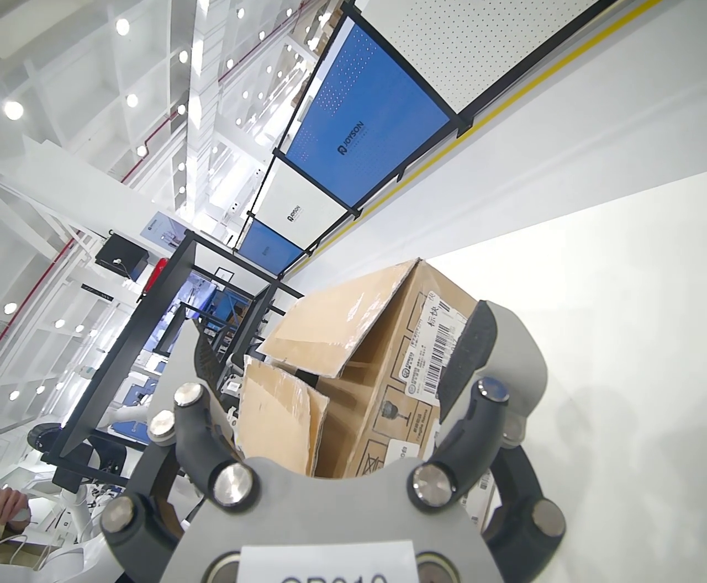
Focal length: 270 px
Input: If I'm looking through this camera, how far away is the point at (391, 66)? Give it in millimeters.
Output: about 1811 millimetres
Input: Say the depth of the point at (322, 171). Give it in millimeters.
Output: about 2796 millimetres
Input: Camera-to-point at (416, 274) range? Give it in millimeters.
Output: about 208 millimetres
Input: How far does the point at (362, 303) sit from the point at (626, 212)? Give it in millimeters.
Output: about 279 millimetres
